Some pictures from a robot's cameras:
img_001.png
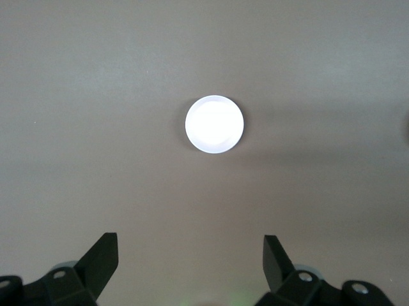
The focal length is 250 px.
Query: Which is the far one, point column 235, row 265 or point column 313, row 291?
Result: point column 235, row 265
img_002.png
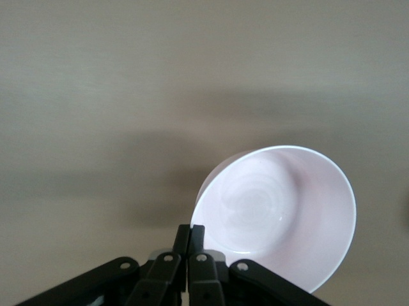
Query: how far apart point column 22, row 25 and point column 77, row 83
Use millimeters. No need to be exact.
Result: 68 mm
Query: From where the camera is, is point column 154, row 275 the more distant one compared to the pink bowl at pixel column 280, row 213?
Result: no
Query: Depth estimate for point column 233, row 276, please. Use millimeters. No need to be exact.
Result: 107 mm
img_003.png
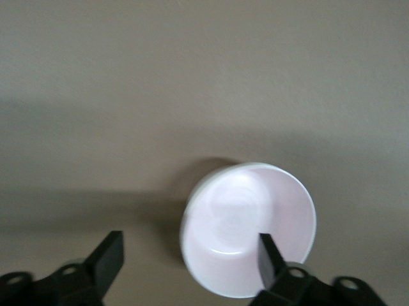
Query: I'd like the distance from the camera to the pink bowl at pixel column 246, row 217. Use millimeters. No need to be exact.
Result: 234 mm
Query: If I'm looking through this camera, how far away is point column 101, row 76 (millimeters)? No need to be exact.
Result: 204 mm
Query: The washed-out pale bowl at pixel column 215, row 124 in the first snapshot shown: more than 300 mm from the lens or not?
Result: yes
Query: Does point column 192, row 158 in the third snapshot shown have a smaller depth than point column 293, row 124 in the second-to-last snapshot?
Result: yes
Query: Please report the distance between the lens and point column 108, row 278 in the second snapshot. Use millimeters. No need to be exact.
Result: 100 mm
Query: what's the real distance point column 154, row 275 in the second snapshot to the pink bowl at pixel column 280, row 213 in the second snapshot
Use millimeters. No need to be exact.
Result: 151 mm
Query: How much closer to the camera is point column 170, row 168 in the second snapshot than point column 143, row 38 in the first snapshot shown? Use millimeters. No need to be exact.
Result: 226 mm
